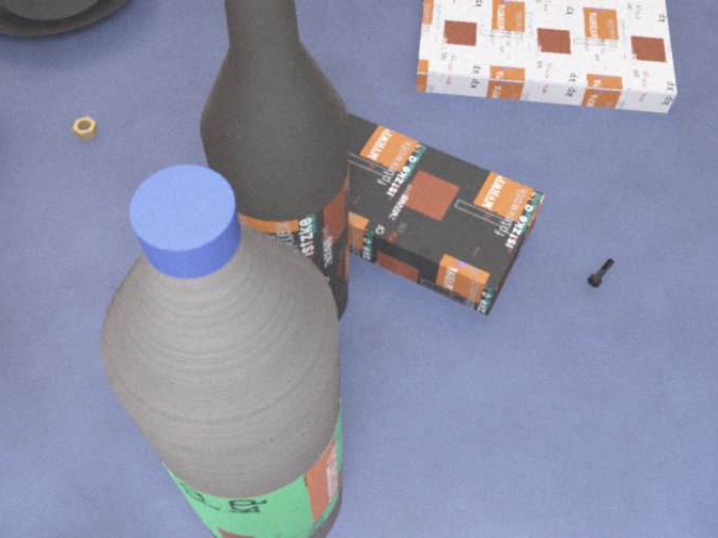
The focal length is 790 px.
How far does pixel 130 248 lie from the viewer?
1.922 ft

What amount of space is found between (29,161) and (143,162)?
8.9 centimetres

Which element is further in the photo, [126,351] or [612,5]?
[612,5]

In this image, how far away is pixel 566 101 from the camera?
65.9 centimetres

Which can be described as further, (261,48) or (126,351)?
(261,48)

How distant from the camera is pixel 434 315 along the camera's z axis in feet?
1.839

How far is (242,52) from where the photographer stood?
349 mm

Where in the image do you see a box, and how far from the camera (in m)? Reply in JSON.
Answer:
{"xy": [434, 215], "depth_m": 0.556}

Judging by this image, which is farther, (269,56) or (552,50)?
(552,50)

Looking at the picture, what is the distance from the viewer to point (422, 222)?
1.813ft

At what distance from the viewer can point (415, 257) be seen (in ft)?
1.789

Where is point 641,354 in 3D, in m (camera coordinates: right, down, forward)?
(0.195, 0.059, 0.547)

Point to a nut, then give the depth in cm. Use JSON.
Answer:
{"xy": [82, 125], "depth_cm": 63.9}

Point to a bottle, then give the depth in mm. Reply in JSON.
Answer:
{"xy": [229, 361], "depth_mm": 257}

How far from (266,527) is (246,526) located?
0.035 feet

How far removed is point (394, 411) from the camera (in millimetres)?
524

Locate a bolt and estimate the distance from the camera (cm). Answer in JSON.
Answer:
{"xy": [599, 274], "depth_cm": 57.0}

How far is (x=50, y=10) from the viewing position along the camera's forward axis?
70.5 centimetres

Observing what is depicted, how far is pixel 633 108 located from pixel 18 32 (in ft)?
1.693

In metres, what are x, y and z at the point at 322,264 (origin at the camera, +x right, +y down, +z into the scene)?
(-0.022, -0.003, 0.471)

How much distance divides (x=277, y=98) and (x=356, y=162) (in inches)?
8.58
